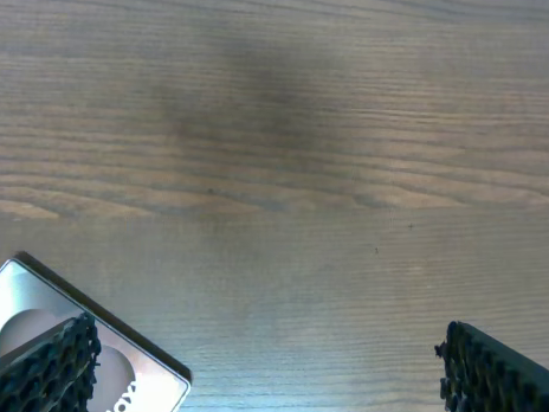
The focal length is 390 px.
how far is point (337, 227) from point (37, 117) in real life 265 mm
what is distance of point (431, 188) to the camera 341 mm
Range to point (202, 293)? 299 mm
